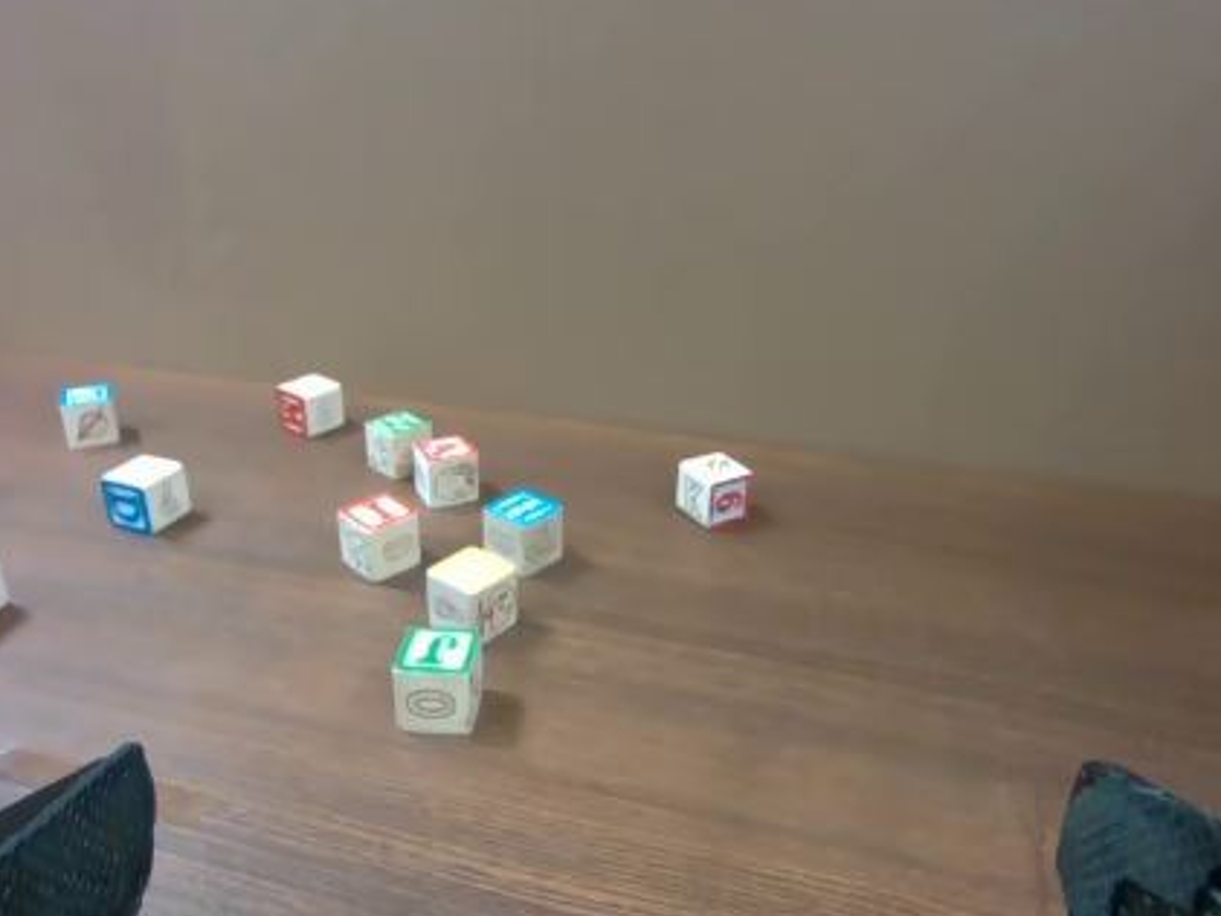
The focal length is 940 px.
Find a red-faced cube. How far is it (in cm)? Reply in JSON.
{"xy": [712, 476], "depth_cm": 51.8}
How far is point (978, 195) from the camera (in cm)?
53.6
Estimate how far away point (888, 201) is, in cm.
55.0
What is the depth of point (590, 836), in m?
0.323
